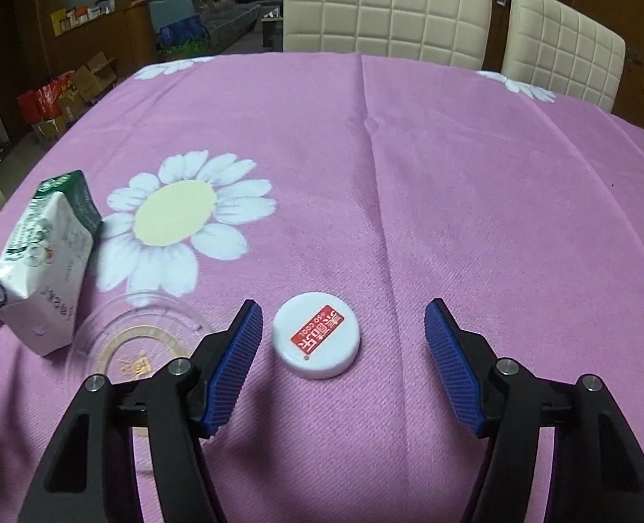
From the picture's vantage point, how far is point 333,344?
12.8 cm

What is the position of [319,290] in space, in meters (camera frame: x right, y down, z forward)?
(-0.001, 0.015, 0.156)

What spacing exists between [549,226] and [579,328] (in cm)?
8.4

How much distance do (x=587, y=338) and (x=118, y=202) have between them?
0.33m

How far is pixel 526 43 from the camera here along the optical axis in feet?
1.35

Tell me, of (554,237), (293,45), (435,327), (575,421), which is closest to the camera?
(575,421)

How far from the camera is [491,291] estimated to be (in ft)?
0.51

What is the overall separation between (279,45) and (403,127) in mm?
3020

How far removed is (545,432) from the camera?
105 millimetres

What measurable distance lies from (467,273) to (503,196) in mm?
88

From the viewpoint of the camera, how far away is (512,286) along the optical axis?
0.16 metres

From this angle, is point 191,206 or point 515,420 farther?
point 191,206

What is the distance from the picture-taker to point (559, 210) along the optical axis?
0.20 metres

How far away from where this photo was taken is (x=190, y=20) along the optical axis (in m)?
1.74

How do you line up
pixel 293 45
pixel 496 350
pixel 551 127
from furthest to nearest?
1. pixel 293 45
2. pixel 551 127
3. pixel 496 350

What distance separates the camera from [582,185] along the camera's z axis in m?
0.22

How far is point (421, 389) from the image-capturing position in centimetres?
12.5

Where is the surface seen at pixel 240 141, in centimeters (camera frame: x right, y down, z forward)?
(-6.8, -9.7, 23.7)

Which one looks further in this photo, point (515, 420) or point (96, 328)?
point (96, 328)

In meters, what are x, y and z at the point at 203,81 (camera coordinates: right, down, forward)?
(-0.157, -0.225, 0.331)

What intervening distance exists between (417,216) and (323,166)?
77 mm

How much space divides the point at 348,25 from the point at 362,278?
1.683 feet

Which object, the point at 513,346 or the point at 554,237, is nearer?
the point at 513,346
